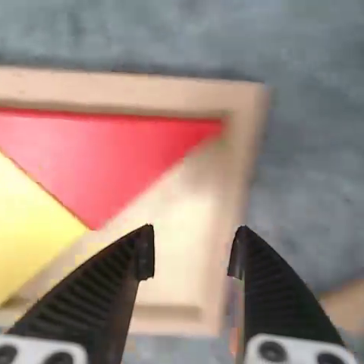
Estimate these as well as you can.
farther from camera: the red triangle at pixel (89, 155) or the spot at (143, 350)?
The spot at (143, 350).
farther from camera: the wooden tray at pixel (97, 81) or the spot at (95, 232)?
The spot at (95, 232).
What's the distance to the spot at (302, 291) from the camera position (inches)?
3.7 inches.
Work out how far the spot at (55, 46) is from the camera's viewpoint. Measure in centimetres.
12.4 centimetres.
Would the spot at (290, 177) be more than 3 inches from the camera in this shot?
Yes.
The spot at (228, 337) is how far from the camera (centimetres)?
18.8 centimetres.
